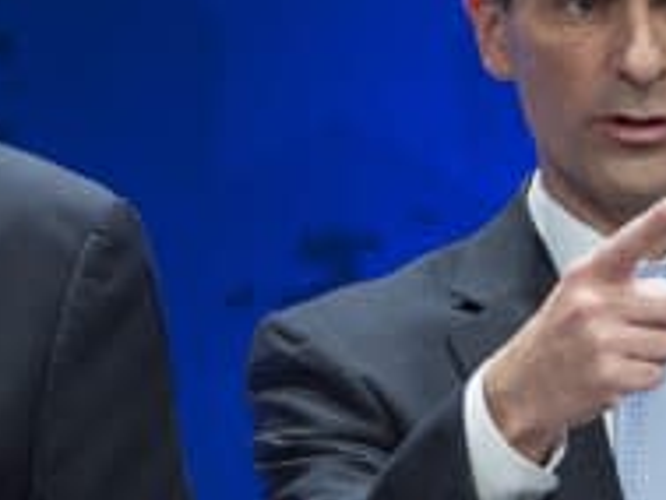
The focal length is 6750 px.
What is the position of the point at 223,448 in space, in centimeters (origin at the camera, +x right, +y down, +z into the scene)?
(-14, 25, 839)

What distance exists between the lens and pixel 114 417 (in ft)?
19.9

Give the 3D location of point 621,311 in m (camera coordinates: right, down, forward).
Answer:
(0.22, 0.05, 5.26)

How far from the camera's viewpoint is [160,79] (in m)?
8.43

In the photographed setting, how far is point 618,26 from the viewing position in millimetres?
6190

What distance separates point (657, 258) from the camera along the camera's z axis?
6321 mm

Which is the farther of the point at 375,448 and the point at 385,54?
the point at 385,54

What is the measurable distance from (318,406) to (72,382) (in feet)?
0.88

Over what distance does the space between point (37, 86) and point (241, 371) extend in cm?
45

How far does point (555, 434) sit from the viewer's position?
5.40 meters

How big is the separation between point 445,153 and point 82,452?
2.29 meters

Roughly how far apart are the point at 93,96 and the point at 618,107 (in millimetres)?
2387

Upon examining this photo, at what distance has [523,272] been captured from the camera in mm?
6343

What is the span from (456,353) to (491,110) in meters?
2.07

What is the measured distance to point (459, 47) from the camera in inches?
326

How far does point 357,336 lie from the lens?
20.7 ft

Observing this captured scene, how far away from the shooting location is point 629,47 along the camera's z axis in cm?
613

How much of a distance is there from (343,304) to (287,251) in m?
1.93

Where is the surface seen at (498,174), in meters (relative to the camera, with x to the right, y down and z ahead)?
(0.20, -0.09, 8.26)
